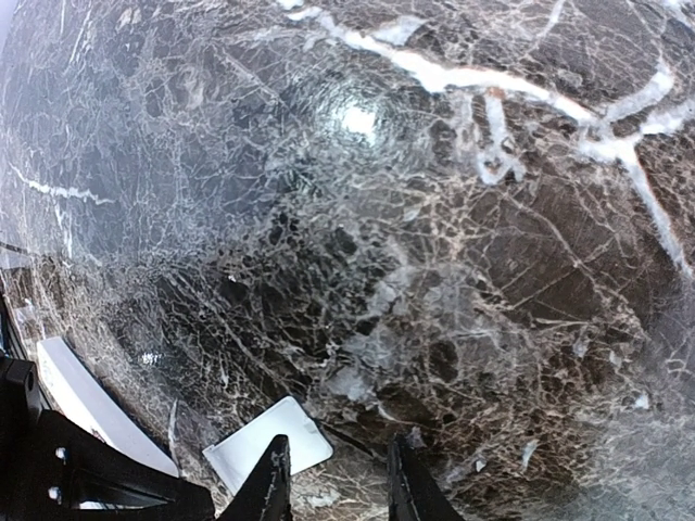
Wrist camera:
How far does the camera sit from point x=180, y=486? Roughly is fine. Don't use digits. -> One hundred twenty-three millimetres.
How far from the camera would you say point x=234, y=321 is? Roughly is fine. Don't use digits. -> One hundred twenty millimetres.
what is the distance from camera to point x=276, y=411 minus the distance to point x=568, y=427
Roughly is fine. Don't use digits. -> Forty-three millimetres.
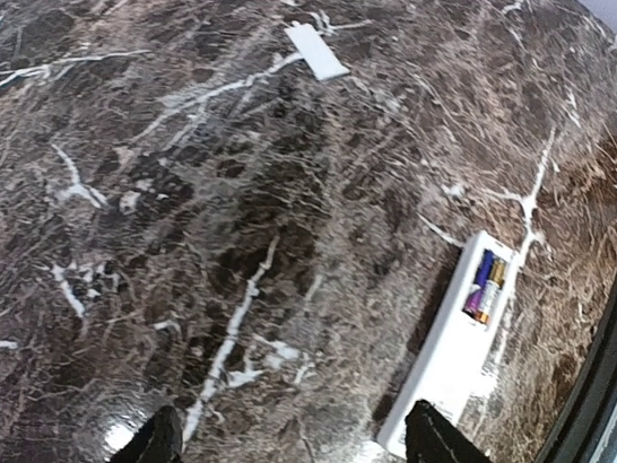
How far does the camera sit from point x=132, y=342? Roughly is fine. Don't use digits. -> Two hundred five millimetres.
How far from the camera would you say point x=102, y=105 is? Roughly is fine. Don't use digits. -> Two hundred fifty millimetres.
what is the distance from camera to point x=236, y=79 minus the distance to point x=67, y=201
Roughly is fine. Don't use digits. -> Forty-six millimetres.
